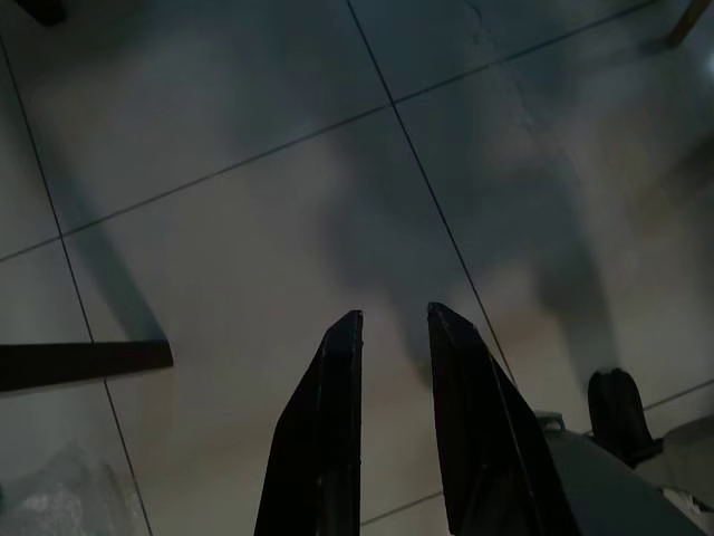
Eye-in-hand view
What's the range from the camera to the point at (533,290)? I need it in m. A rough figure will do. Tell me briefly.
Close to 0.68 m.
Report the depth value at the point at (289,331). I need it in m. A rough figure will do. Tell me briefly.
Estimated at 0.70 m.
Using depth, how far is the point at (257,246) from the point at (289,331)? I need it in m. A rough figure will do. Tell me briefly.
approx 0.15 m
Tell me the distance from the viewpoint to the point at (596,338). I need it in m. A rough figure will do. Answer in a sentence.
That's 0.66 m.
How far off is the point at (451,187) from whoever took this picture? I need it in m. A rough figure will do. Tell me briefly.
0.71 m.
How far back from the lens is the point at (257,246)? I need it in m. A rough figure will do. Answer in a sentence.
The depth is 0.72 m.
